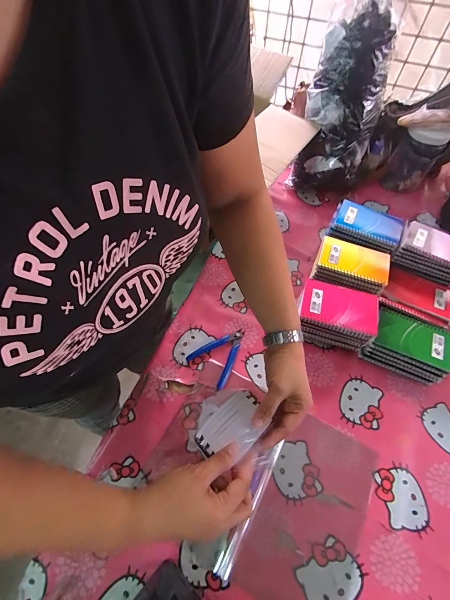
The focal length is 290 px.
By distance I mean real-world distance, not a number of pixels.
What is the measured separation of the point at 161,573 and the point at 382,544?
0.306 meters

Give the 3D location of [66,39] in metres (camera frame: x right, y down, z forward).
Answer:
(-0.082, -0.135, 0.150)

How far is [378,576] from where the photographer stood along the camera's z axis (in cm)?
39.3

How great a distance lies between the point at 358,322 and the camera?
19.46 inches

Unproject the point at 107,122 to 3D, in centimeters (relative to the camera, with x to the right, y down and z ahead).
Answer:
(-7.4, -11.1, 18.1)

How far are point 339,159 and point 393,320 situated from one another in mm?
425

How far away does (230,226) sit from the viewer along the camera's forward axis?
37.8 centimetres

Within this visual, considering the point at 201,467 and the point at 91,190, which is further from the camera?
the point at 201,467

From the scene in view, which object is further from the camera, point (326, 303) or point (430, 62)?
point (430, 62)

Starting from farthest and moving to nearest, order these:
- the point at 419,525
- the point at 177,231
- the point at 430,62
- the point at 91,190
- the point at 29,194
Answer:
the point at 430,62 > the point at 419,525 > the point at 177,231 > the point at 91,190 > the point at 29,194

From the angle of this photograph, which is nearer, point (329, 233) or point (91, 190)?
point (91, 190)

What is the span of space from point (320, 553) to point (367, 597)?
0.233 feet

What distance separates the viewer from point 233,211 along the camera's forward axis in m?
0.369

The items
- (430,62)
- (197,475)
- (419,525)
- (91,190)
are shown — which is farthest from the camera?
(430,62)

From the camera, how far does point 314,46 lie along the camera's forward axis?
784 millimetres

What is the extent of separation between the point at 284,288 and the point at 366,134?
0.550 m

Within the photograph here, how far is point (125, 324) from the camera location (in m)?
0.262

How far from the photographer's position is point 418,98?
79.8 cm

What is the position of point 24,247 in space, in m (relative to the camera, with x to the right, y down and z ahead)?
(-0.125, -0.033, 0.180)

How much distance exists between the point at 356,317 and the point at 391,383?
14.8cm

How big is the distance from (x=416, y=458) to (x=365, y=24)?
2.773 feet

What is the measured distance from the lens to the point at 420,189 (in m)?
0.806

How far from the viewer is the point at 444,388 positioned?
0.528m
